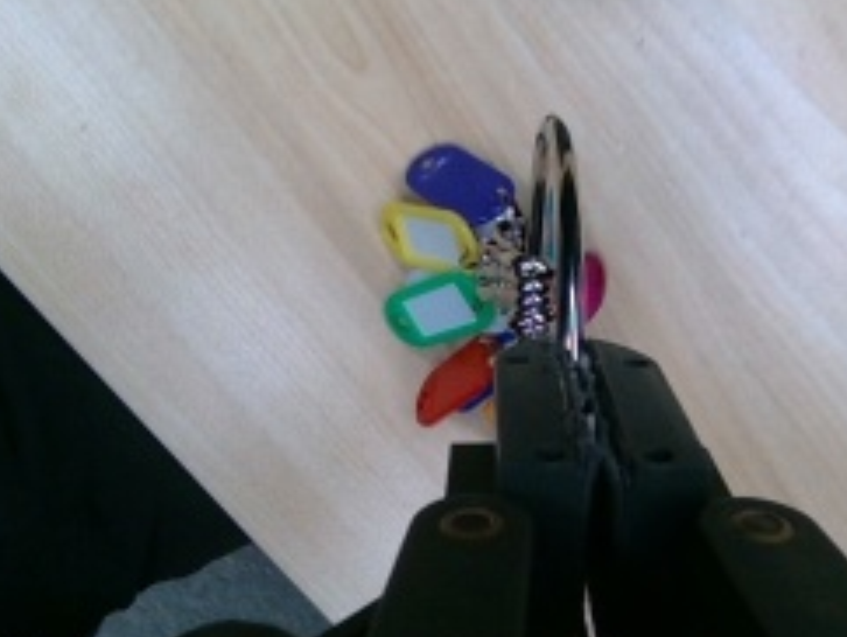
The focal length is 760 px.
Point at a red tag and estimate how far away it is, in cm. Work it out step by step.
Position in the image: (460, 383)
Edges: (417, 414), (496, 351)
Span in the image = √((496 − 417)² + (414 − 351)²) = 101 px
Physical span ≈ 3.5 cm
Distance = focal length × physical span / span in the image = 760 × 3.5 / 101 = 26.3 cm
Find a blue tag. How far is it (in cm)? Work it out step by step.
Position in the image: (460, 183)
Edges: (413, 157), (509, 208)
Span in the image = √((509 − 413)² + (208 − 157)²) = 109 px
Physical span ≈ 3.5 cm
Distance = focal length × physical span / span in the image = 760 × 3.5 / 109 = 24.4 cm
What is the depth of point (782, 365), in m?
0.283
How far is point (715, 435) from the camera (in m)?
0.287
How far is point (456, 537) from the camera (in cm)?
7.1
